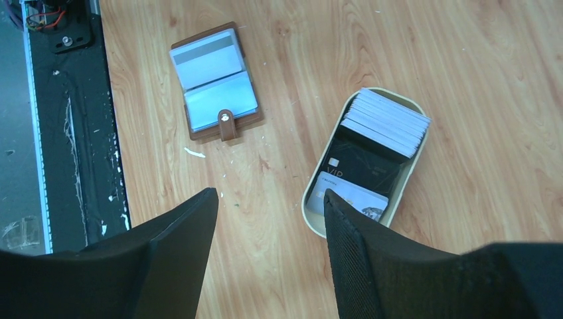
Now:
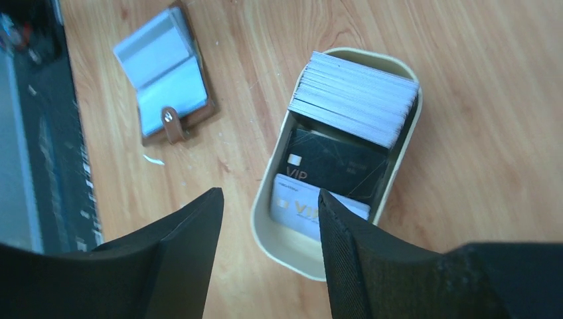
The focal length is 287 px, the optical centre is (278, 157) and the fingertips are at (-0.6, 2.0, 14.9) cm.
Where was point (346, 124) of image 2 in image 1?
[382, 139]
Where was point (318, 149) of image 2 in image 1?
[352, 155]
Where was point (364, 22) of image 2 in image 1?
[382, 71]
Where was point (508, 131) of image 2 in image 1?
[469, 156]
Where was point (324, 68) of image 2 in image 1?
[368, 100]
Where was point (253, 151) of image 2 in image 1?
[291, 154]
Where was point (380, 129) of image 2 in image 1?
[404, 145]
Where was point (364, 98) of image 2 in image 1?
[395, 124]
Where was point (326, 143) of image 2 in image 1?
[358, 152]
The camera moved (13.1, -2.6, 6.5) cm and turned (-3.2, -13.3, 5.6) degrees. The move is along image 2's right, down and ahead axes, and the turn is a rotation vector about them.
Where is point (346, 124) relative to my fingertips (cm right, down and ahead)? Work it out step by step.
Same point in image 1: (382, 139)
Lens distortion: small
Without the rotation = (382, 139) rotated by (3.2, 13.3, -5.6) degrees = (463, 105)
Shift in x = 463 - 346 = 117 px
Pixels from centre = 463 - 278 = 185 px
Depth = (focal length * move right - pixels from centre * move ahead) / shift = (287 * 13.1 - 185 * 6.5) / 117 = (3759.7 - 1202.5) / 117 = 2557.2 / 117 = 21.9 cm
Right of the camera = (x - centre x) * depth / focal length = (346 - 278) * 21.9 / 287 = 5.2 cm
Down from the camera = (y - centre y) * depth / focal length = (124 - 157) * 21.9 / 287 = -2.5 cm
Offset = (right, down, depth) - fingertips = (5.2, -2.5, 21.9) - (-0.6, 2.0, 14.9) = (5.8, -4.5, 7.0) cm
Between the fingers? no
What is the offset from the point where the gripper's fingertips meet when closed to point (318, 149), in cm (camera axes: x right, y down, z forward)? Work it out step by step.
Same point in image 1: (352, 155)
Lens distortion: small
Without the rotation = (352, 155) rotated by (3.2, 13.3, -5.6) degrees = (428, 127)
Shift in x = 428 - 318 = 110 px
Pixels from centre = 428 - 278 = 150 px
Depth = (focal length * move right - pixels from centre * move ahead) / shift = (287 * 13.1 - 150 * 6.5) / 110 = (3759.7 - 975) / 110 = 2784.7 / 110 = 25.3 cm
Right of the camera = (x - centre x) * depth / focal length = (318 - 278) * 25.3 / 287 = 3.5 cm
Down from the camera = (y - centre y) * depth / focal length = (149 - 157) * 25.3 / 287 = -0.7 cm
Offset = (right, down, depth) - fingertips = (3.5, -0.7, 25.3) - (-0.6, 2.0, 14.9) = (4.1, -2.7, 10.4) cm
Between the fingers? no
